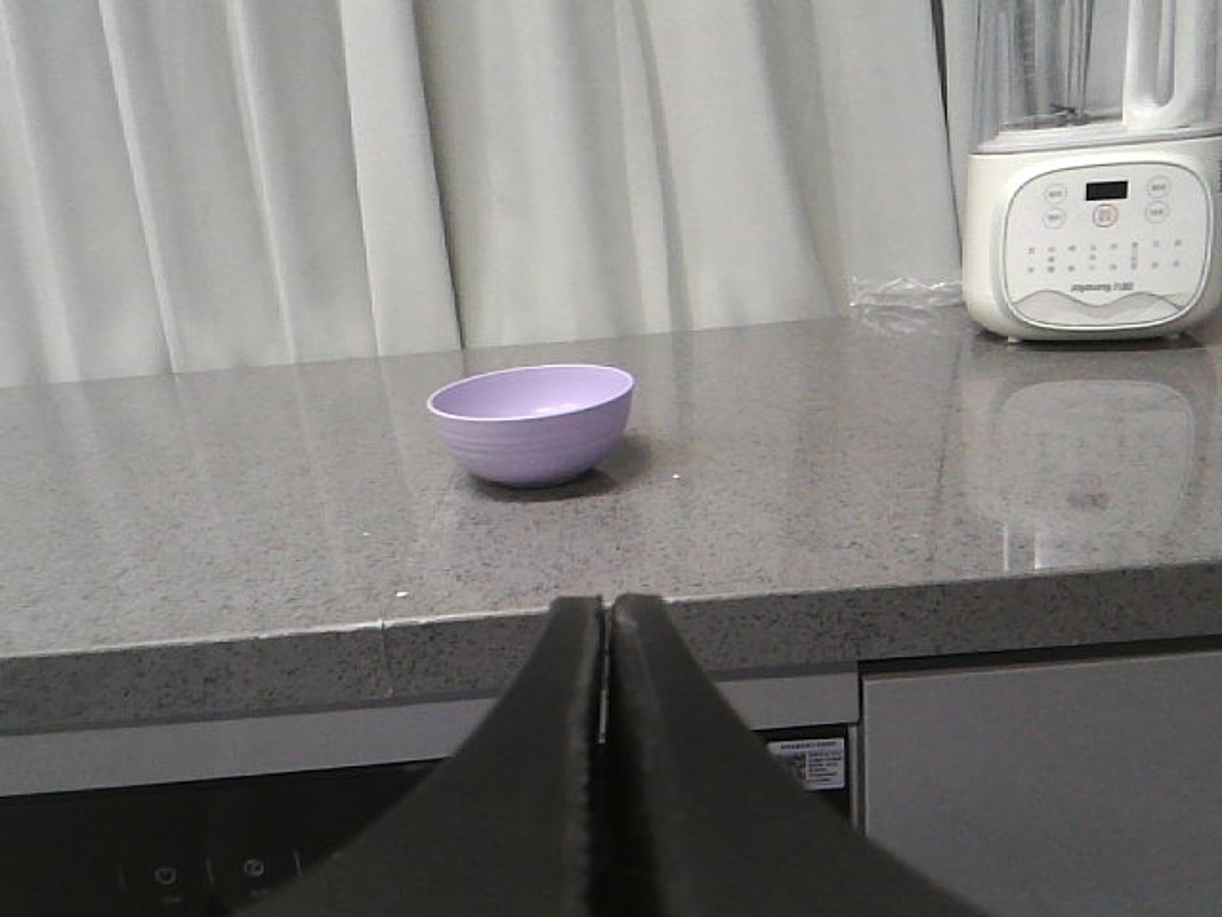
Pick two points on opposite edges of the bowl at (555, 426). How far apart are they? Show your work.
Real span ≈ 11.5 cm
Edges: (436, 426), (625, 426)
Span in the image = 625 - 436 = 189 px
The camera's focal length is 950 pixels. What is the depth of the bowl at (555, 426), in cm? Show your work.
Distance = focal length × real span / span in the image = 950 × 11.5 / 189 = 57.8 cm
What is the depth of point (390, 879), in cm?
6.2
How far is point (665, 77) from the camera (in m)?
1.000
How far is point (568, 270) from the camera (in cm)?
104.2
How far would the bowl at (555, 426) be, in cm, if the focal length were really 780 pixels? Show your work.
Distance = focal length × real span / span in the image = 780 × 11.5 / 189 = 47.5 cm
